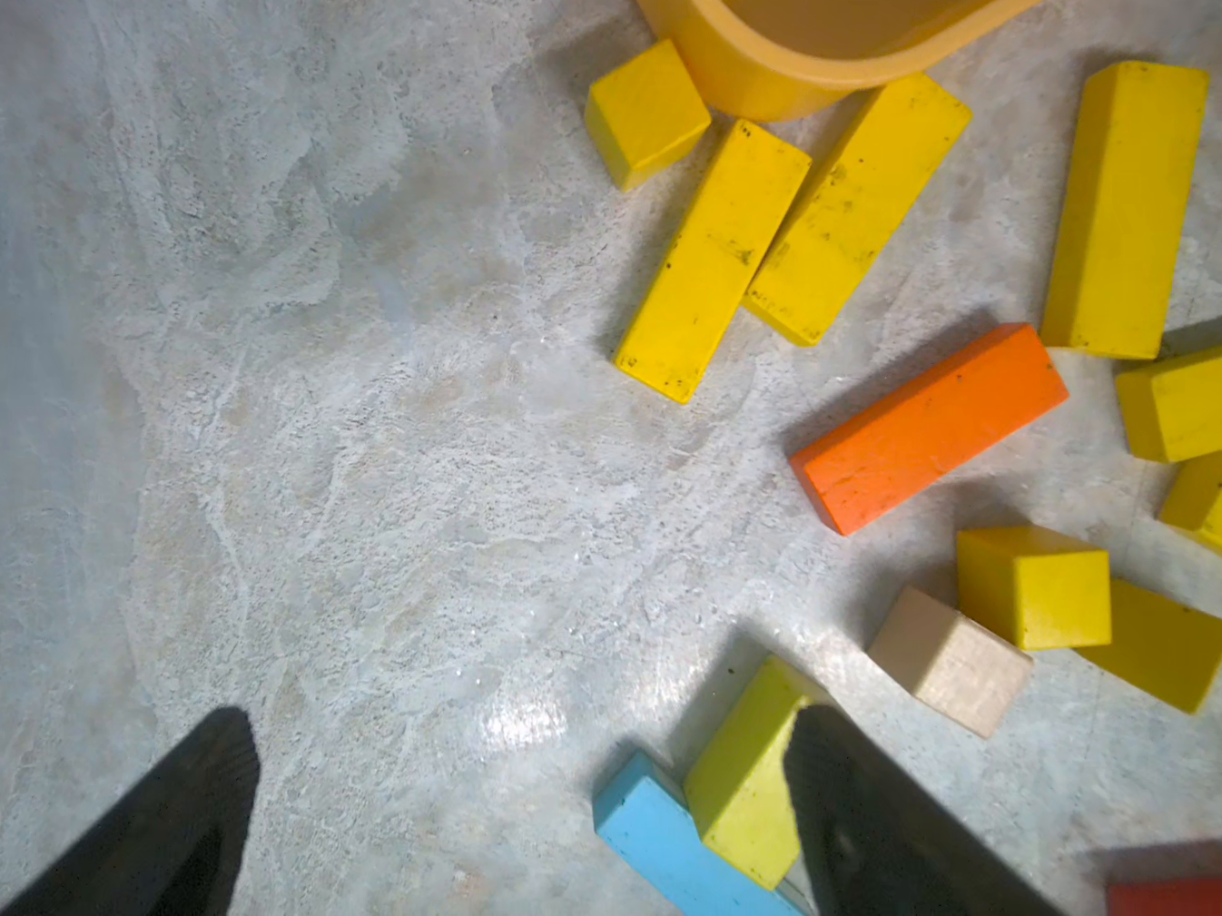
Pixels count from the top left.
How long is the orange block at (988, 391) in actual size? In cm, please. Around 9.2 cm
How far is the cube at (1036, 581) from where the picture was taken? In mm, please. Around 195 mm
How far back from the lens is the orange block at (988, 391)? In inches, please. Around 8.2 in
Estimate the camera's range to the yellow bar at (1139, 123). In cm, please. Around 20.3 cm
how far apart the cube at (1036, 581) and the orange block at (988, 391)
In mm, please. Around 58 mm
